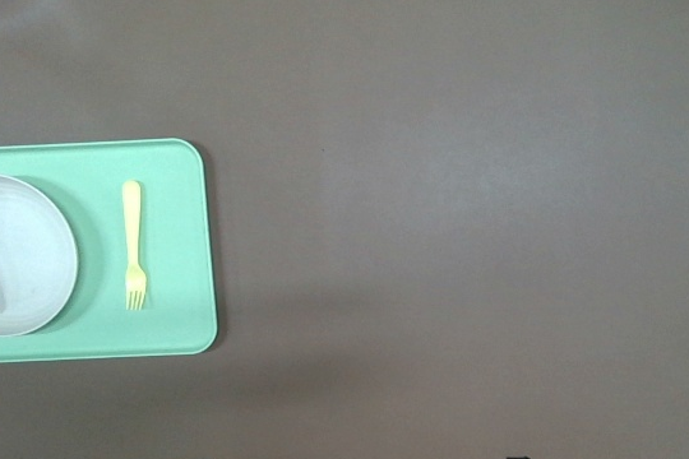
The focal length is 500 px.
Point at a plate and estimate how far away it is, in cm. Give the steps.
Location: (33, 253)
Opposite edges: (30, 185), (30, 332)
Span in the image = 332 - 185 = 147 px
True span ≈ 18.2 cm
Depth = focal length × true span / span in the image = 500 × 18.2 / 147 = 61.9 cm
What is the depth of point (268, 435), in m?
0.64
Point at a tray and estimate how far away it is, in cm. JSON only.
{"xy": [174, 310], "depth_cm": 62.0}
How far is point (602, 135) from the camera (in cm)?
59.5
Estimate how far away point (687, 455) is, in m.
0.64
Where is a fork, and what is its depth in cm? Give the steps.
Location: (132, 244)
Opposite edges: (132, 180), (137, 308)
Span in the image = √((137 - 132)² + (308 - 180)²) = 128 px
True span ≈ 15.9 cm
Depth = focal length × true span / span in the image = 500 × 15.9 / 128 = 62.1 cm
